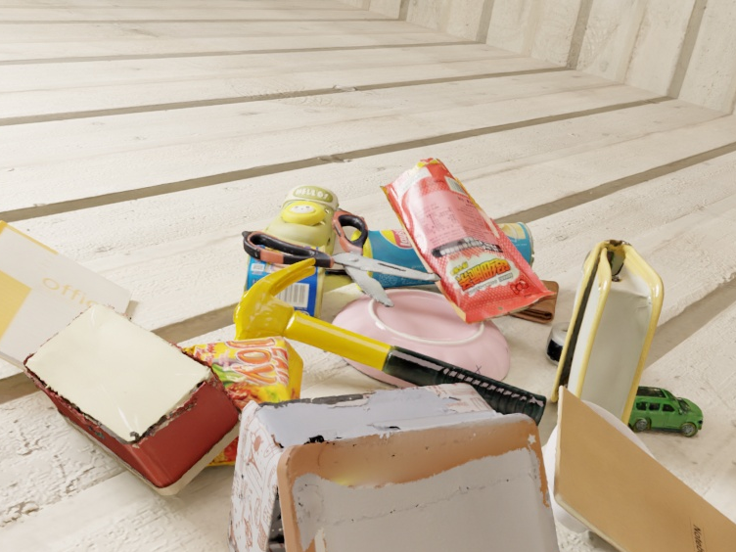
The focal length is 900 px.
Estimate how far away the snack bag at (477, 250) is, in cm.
98.1
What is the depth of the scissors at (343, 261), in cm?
94.1
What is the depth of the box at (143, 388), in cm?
67.1
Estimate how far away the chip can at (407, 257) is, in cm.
106.3
